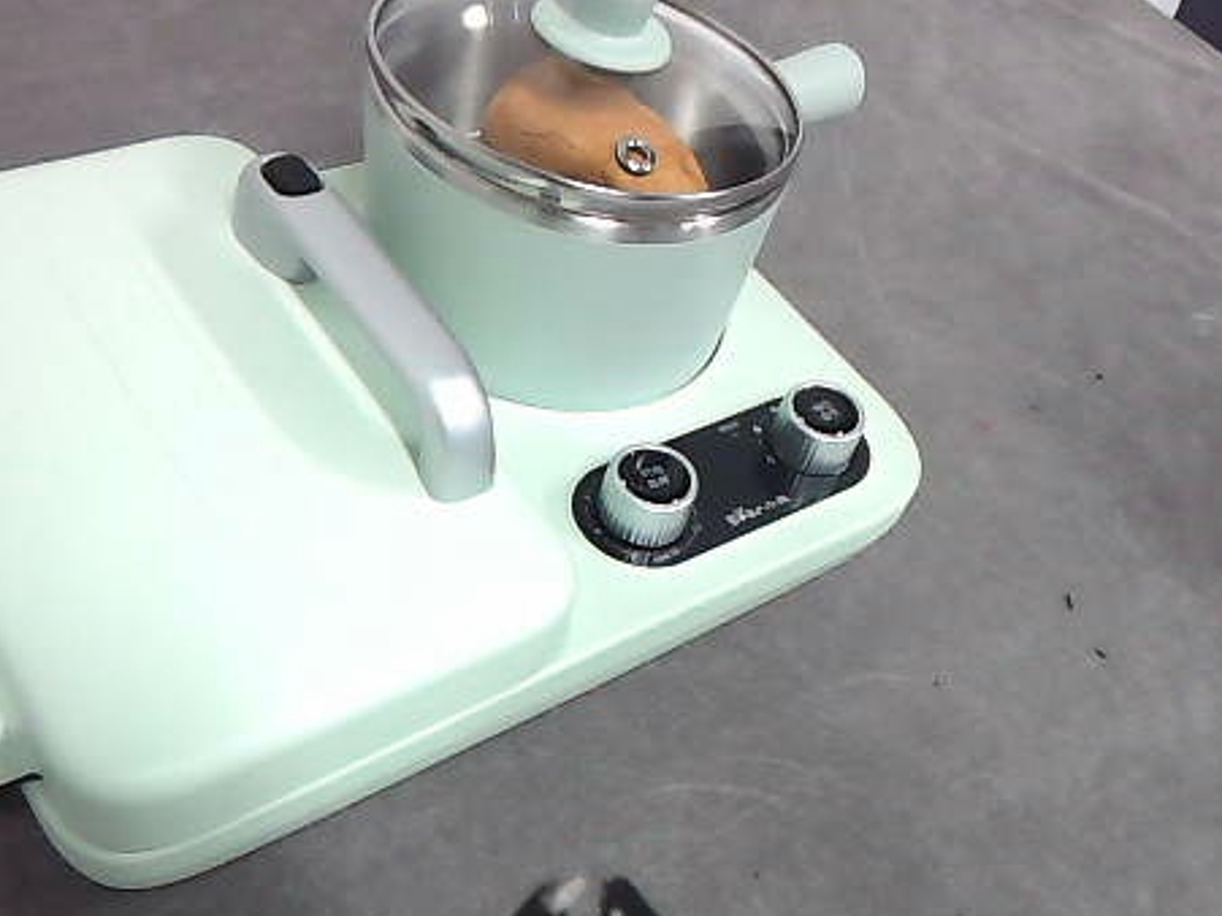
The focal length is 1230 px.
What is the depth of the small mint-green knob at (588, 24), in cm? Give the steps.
Actual size: about 4.4 cm
Edge pixels: (535, 24), (662, 24)
Size in pixels = 662 - 535 = 127 px
Depth = focal length * actual size / size in pixels = 1230 * 4.4 / 127 = 42.6 cm
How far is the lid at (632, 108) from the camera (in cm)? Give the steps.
Actual size: about 15.2 cm
Edge pixels: (386, 108), (795, 108)
Size in pixels = 795 - 386 = 409 px
Depth = focal length * actual size / size in pixels = 1230 * 15.2 / 409 = 45.7 cm
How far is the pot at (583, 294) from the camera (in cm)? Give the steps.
Actual size: about 14.9 cm
Edge pixels: (367, 193), (781, 193)
Size in pixels = 781 - 367 = 414 px
Depth = focal length * actual size / size in pixels = 1230 * 14.9 / 414 = 44.3 cm
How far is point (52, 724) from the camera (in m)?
0.323
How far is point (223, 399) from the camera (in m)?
0.393
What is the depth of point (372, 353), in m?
0.392
